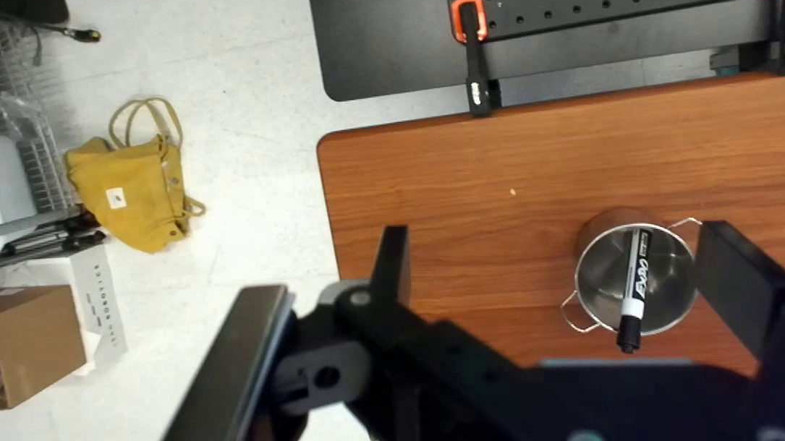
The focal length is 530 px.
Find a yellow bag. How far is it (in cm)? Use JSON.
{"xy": [131, 191], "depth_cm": 142.3}
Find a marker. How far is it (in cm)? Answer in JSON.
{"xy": [636, 275], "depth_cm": 46.3}
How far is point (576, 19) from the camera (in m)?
0.48
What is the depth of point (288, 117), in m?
1.39
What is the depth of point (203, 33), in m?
1.40
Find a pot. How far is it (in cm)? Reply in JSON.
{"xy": [669, 289], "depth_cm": 46.9}
